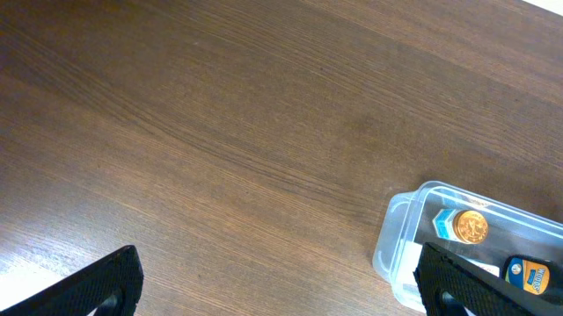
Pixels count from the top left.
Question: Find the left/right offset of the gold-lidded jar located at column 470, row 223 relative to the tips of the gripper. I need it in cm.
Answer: right by 22.5 cm

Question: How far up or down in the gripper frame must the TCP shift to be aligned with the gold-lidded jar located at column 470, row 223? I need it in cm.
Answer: down by 14.7 cm

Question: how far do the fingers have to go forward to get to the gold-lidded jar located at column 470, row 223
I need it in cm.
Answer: 20.1 cm

